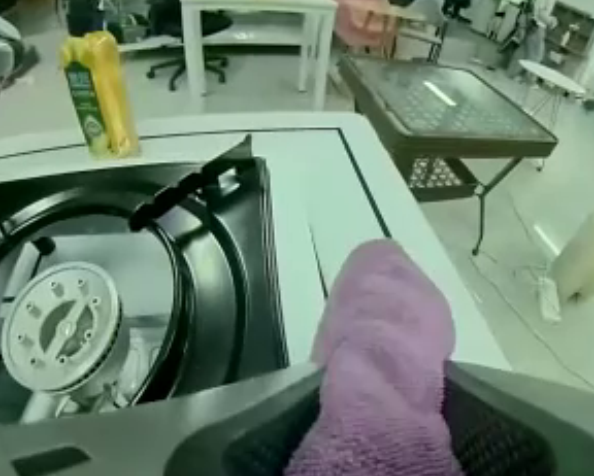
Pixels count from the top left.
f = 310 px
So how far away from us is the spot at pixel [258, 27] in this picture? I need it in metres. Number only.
2.96
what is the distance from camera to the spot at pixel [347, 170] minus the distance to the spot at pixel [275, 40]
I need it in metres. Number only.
-2.41
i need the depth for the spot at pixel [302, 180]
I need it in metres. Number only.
0.35
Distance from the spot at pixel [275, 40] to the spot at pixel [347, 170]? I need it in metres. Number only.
3.04
